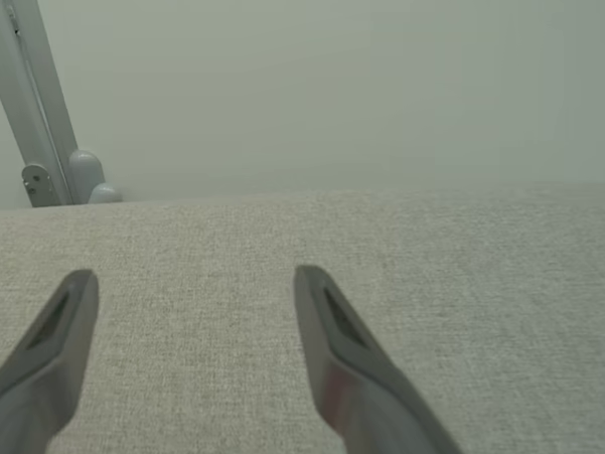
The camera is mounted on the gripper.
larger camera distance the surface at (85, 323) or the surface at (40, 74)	the surface at (40, 74)
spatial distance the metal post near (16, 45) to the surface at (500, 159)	562 mm
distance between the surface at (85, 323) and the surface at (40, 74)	525 mm
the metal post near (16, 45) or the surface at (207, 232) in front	the surface at (207, 232)
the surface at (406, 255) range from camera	253 mm
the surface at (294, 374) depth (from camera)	189 mm
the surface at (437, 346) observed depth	207 mm
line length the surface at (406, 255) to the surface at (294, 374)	91 mm
